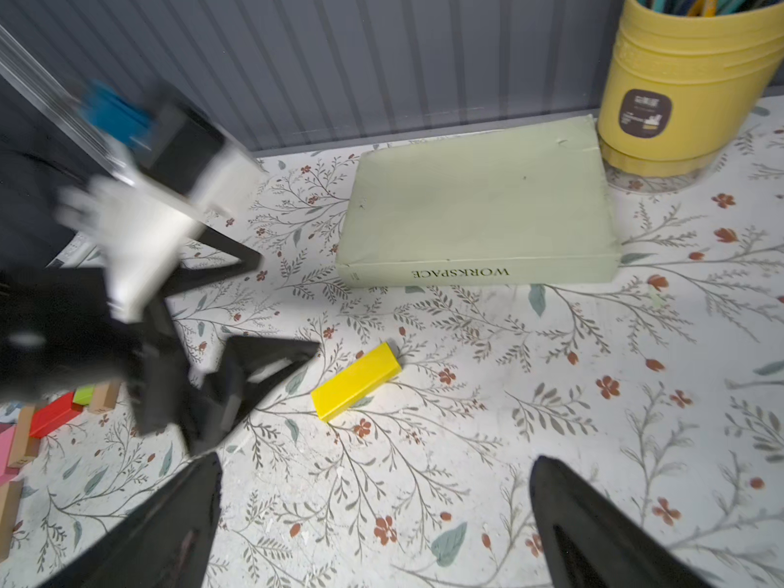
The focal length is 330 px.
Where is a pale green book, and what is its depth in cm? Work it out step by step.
Pixel: (478, 203)
Edge pixels: (340, 237), (609, 196)
Apparent size = √((609 - 340)² + (237 - 196)²) = 272 px
True size ≈ 27.1 cm
Distance = focal length × true size / apparent size = 330 × 27.1 / 272 = 32.9 cm
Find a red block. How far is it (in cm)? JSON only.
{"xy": [53, 416], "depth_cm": 41.1}
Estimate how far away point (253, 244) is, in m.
0.488
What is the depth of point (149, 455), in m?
0.360
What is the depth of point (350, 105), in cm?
53.9
